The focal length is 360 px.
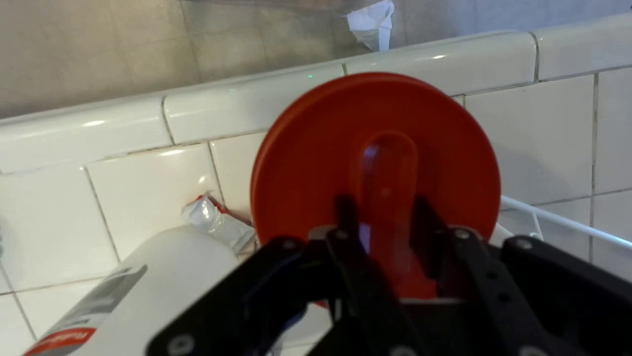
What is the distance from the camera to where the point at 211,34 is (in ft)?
3.77

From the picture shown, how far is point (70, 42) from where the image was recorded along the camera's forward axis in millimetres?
1149

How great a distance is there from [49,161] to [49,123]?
3.4 cm

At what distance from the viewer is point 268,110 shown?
0.31 m

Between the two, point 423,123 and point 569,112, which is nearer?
point 423,123

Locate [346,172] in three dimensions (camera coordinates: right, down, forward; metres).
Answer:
(0.013, -0.003, 0.162)

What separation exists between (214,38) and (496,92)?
1.04 m

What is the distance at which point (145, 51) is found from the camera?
3.812ft

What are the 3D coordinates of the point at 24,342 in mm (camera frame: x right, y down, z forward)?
(-299, 168, 371)

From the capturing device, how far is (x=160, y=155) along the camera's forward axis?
0.32 m

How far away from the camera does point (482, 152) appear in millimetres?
161

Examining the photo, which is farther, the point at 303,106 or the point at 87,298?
the point at 87,298

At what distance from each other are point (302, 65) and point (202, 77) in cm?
33.2

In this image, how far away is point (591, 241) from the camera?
343 millimetres

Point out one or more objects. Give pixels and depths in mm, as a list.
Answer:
- lid (306, 149): 158 mm

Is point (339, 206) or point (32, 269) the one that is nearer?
point (339, 206)

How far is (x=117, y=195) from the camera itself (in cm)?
32.7

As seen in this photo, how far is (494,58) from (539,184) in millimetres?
122
